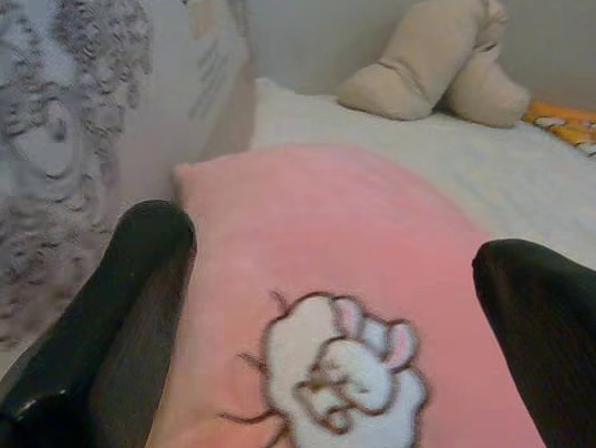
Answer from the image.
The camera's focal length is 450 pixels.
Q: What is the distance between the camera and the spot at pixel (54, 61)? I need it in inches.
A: It's about 8.5 inches away.
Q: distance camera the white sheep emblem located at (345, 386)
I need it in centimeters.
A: Around 19.0 centimeters.
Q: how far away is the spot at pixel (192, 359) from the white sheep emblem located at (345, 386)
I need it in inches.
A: Roughly 2.8 inches.
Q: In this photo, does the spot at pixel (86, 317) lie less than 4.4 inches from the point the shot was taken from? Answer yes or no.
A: yes
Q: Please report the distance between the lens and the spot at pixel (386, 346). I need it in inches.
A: 8.0 inches from the camera.
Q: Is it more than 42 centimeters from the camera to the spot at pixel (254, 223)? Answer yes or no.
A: no
